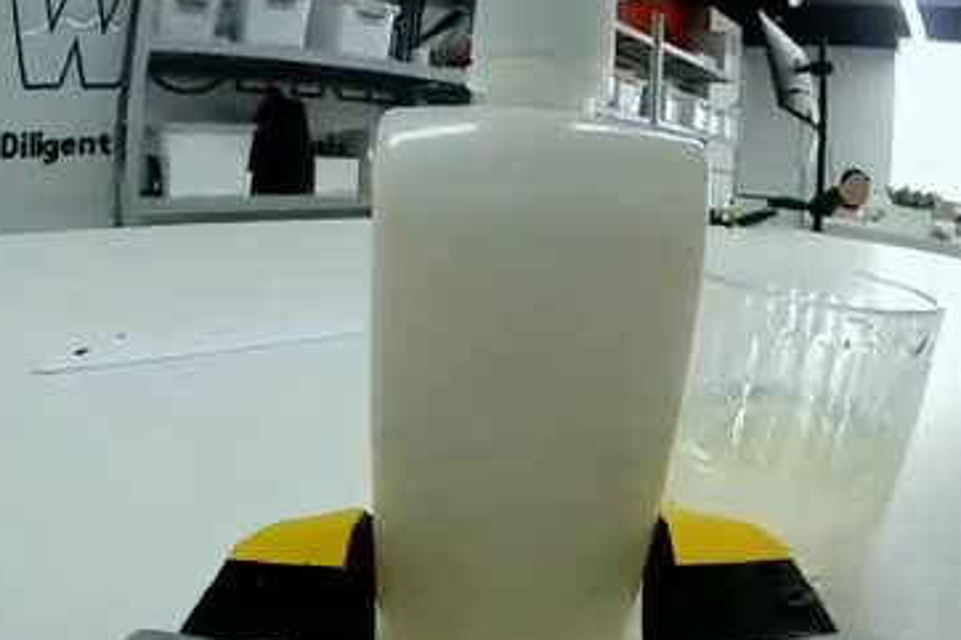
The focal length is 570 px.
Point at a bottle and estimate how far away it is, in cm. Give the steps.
Position in the image: (534, 221)
Endpoints: (376, 240), (703, 246)
Size in the image = sqrt((703 - 376)^2 + (246 - 240)^2) = 327 px
Real size ≈ 5.3 cm
Depth = focal length * real size / size in the image = 570 * 5.3 / 327 = 9.2 cm
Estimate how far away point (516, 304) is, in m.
0.089
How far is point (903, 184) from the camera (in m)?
4.353
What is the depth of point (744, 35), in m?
4.797
